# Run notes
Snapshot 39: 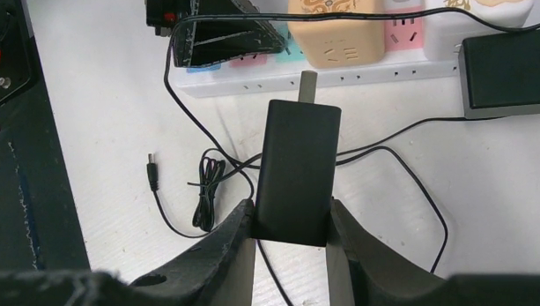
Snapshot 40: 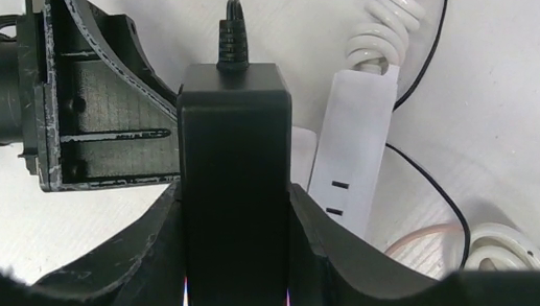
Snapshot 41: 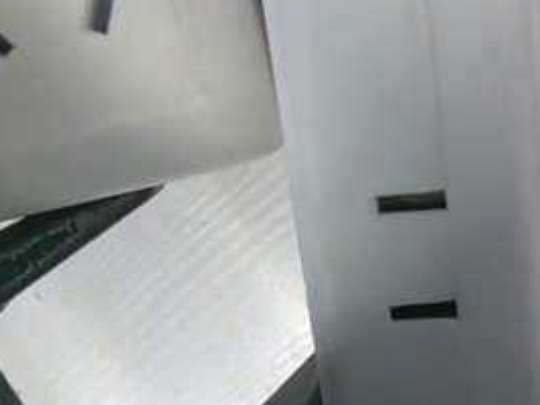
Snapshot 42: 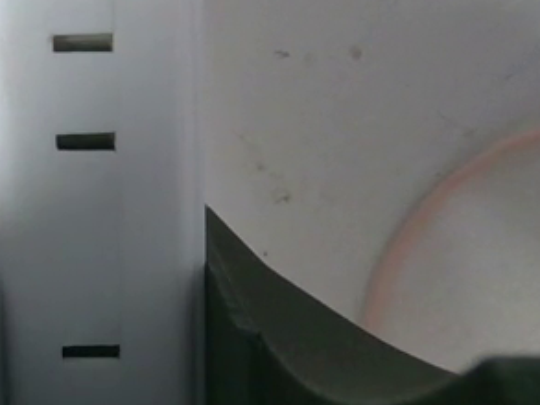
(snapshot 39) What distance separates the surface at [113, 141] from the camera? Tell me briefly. 395 mm from the camera.
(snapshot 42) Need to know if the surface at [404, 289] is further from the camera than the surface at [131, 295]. Yes
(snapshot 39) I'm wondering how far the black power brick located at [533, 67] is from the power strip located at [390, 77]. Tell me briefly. Straight line: 103 mm.
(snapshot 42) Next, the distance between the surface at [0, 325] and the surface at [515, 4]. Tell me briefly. approx 123 mm
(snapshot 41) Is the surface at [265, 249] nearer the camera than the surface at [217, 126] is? No
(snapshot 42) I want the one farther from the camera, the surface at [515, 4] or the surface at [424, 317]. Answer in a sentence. The surface at [424, 317] is deeper.
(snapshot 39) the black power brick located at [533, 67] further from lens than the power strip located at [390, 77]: No
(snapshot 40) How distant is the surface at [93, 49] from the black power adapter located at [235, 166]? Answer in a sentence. They're about 107 mm apart.
